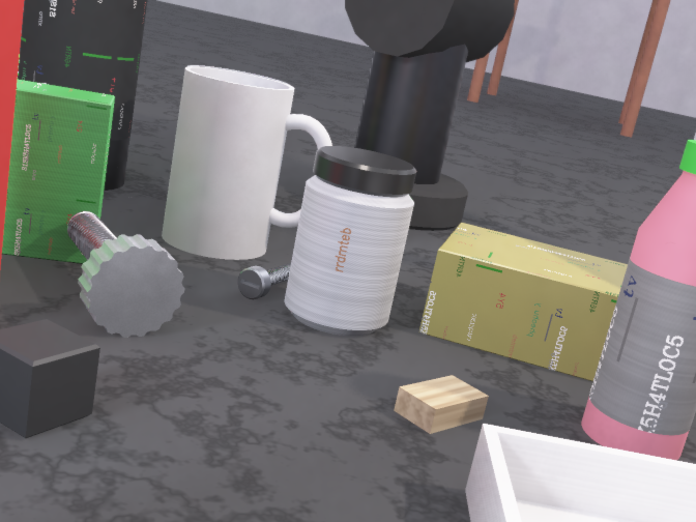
Query: Of the two, the spot at pixel (553,502) and the mug at pixel (230,163), which one is farther back?
1. the mug at pixel (230,163)
2. the spot at pixel (553,502)
Result: 1
Query: depth from camera for the bottle at pixel (672,307)
1. 395 mm
2. 272 mm
Result: 1
Query: How far would I have to move to get from the bottle at pixel (672,307) to the mug at pixel (230,163) in a straight line?
1. 74 mm
2. 292 mm
3. 147 mm
Result: 2
Query: Along the viewing direction, how far away is the jar at pixel (350,240)?
1. 247 mm
2. 129 mm
3. 474 mm
Result: 3
Query: Compare the depth of the spot at pixel (162,503) and the box at pixel (522,299); which is closer to the camera?
1. the spot at pixel (162,503)
2. the box at pixel (522,299)
Result: 1
